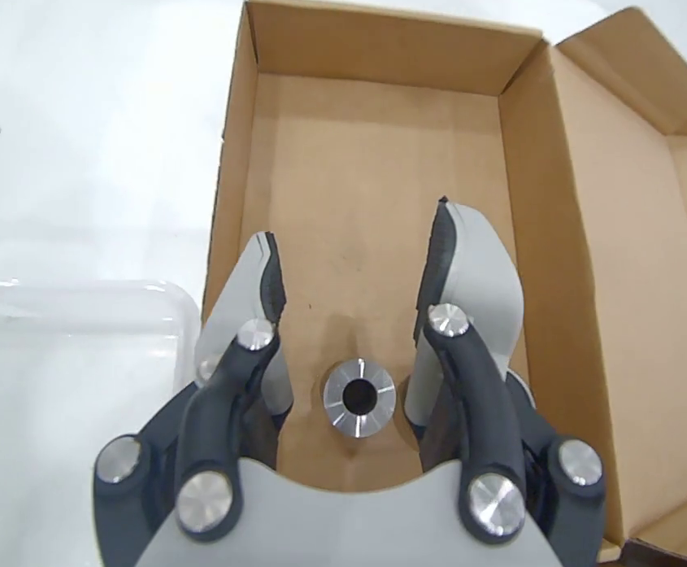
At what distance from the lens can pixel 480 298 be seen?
0.313 ft

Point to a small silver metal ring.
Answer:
(358, 399)

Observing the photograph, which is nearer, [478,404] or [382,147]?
[478,404]

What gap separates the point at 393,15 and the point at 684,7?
1.91 meters

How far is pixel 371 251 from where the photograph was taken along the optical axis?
0.28 m

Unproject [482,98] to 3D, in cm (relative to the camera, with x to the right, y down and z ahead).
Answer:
(11.6, -15.7, 30.7)

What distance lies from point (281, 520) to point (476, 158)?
0.29 metres

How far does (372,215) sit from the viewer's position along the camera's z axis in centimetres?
28.0

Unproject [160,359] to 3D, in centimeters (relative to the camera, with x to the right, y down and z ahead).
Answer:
(-11.4, 4.6, 25.4)

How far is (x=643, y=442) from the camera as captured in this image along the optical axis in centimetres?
20.9

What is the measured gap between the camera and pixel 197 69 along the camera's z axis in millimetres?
294

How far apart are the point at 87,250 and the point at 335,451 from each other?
20.7 cm

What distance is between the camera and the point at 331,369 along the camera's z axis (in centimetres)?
25.9

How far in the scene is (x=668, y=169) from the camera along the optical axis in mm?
326

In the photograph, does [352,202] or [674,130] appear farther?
[674,130]

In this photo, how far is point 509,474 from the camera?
0.07 m

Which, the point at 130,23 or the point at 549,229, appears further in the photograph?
the point at 130,23

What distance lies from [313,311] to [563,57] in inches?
10.18
